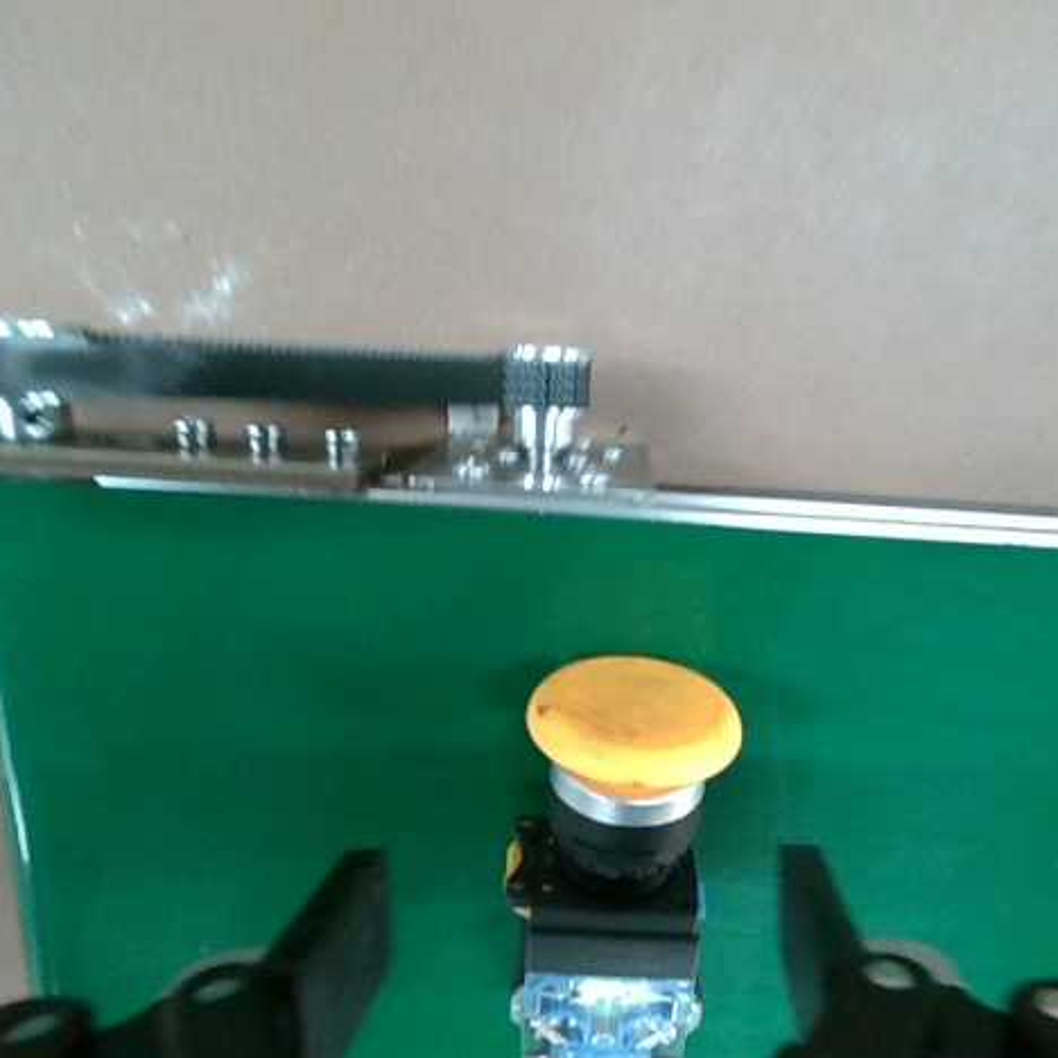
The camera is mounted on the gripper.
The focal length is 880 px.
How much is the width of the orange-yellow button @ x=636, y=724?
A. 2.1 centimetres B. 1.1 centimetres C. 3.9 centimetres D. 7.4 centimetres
C.
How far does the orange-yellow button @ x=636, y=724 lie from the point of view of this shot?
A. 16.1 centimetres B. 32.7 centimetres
A.
